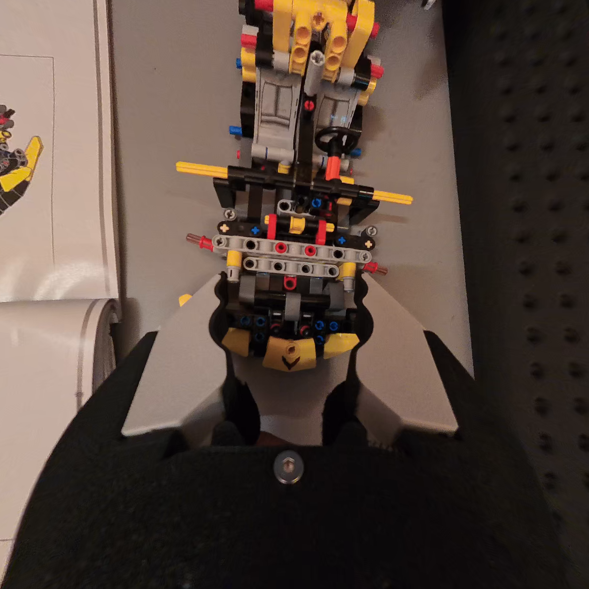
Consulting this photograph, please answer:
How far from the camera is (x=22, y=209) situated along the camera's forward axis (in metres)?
0.138

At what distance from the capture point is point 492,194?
0.168m

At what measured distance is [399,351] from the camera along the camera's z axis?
8.1 cm

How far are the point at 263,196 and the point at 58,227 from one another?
0.117m

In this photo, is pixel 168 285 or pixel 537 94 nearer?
pixel 168 285

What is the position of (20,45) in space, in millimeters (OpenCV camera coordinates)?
(-164, -150, 148)

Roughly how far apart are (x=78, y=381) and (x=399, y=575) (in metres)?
0.147

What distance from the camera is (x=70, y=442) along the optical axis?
0.057 metres

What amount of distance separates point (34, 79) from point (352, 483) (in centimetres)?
25.4

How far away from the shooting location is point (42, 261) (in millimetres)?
136

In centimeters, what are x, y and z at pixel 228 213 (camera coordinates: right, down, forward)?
(-3.5, -4.3, 13.2)

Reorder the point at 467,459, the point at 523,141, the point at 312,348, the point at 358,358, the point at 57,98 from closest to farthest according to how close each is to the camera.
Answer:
1. the point at 467,459
2. the point at 358,358
3. the point at 312,348
4. the point at 57,98
5. the point at 523,141

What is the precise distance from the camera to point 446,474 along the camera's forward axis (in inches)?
2.04

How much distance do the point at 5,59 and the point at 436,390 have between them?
0.279 m

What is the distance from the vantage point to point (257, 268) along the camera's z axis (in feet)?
0.443

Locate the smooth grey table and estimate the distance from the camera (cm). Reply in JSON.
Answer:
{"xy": [172, 127], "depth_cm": 15.8}

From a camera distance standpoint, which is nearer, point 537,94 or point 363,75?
point 363,75

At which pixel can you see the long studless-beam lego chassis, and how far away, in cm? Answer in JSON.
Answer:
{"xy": [296, 191], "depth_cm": 12.6}

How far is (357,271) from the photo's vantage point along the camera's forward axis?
138 mm
